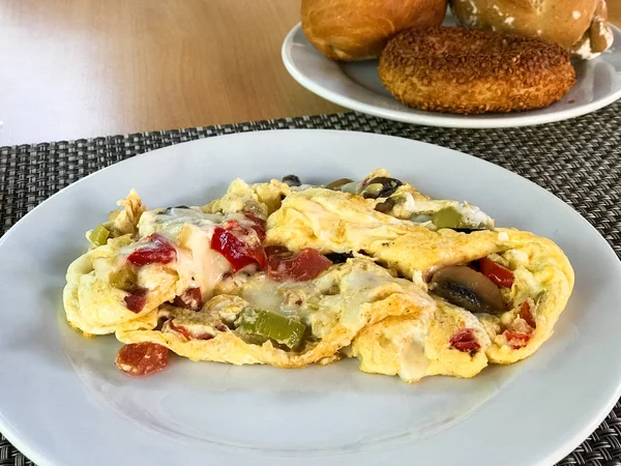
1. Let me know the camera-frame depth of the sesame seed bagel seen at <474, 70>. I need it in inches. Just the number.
21.5
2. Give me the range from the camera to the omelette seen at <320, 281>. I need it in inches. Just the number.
15.8
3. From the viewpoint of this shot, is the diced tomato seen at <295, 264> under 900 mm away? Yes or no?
yes
